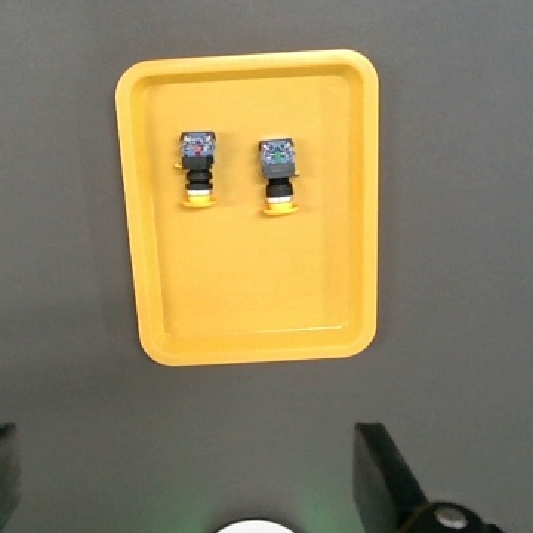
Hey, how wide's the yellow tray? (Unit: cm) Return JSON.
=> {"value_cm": 26.5}
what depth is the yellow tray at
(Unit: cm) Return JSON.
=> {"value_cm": 65.8}
